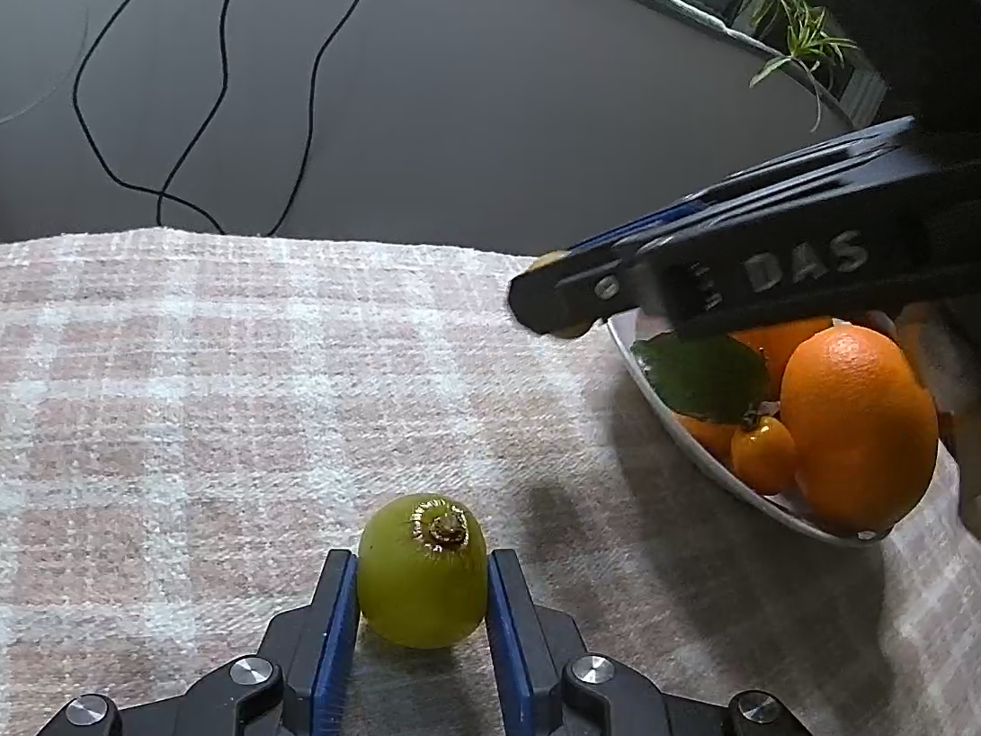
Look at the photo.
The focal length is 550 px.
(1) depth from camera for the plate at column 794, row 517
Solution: Approximately 147 millimeters.
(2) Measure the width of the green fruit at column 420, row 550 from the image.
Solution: Approximately 27 millimeters.
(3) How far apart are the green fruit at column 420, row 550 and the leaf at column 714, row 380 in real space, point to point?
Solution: Approximately 123 millimeters.
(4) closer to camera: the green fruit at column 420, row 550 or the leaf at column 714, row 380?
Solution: The green fruit.
